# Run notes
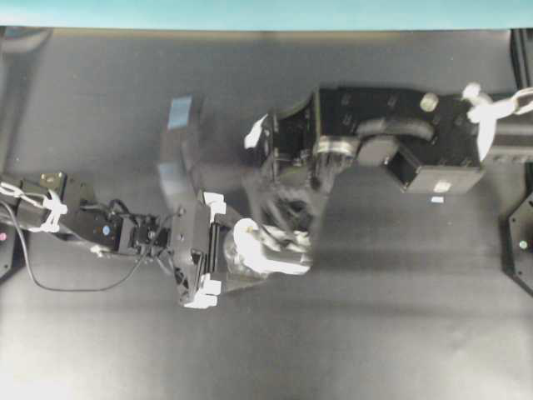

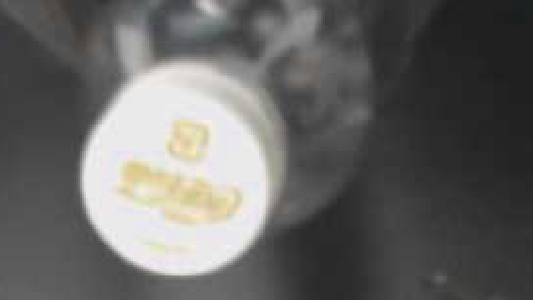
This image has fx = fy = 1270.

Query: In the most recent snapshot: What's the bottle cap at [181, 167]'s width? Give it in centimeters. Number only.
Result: 3.3
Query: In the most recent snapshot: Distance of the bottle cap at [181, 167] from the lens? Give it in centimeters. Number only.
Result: 20.8
